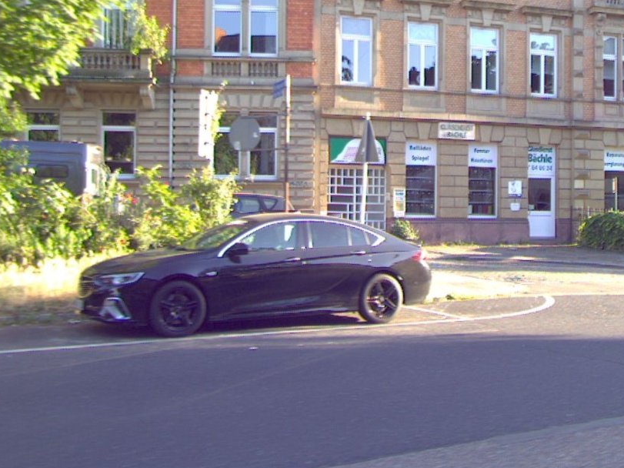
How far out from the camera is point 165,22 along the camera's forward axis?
946 inches

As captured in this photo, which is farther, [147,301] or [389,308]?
[389,308]

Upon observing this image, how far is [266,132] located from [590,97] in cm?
1168

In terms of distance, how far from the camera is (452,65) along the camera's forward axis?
2543 cm

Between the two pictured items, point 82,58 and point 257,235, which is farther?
point 82,58

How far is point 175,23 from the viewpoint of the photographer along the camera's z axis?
23901mm

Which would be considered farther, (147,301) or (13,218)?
(13,218)

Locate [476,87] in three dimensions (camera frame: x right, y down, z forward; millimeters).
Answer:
(5716, -4887, 25834)

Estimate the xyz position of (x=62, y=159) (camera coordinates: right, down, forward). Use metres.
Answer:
(-6.52, -1.89, 20.15)

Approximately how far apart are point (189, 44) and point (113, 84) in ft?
8.74

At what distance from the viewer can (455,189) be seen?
25.5 metres

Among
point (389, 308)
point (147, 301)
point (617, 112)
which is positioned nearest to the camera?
point (147, 301)

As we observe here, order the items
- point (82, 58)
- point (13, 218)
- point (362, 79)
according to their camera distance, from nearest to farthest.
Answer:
point (13, 218) → point (82, 58) → point (362, 79)

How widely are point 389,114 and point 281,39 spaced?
166 inches

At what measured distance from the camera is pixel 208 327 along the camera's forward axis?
9710mm

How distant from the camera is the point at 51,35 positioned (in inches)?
426

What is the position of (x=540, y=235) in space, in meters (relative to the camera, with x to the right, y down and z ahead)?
(8.05, 0.05, 26.28)

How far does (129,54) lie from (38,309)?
14.1 metres

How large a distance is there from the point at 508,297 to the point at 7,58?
871 cm

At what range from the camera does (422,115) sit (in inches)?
988

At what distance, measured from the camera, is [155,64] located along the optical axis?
2401 cm

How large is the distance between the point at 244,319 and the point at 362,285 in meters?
1.64

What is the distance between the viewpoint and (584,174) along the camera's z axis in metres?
26.6
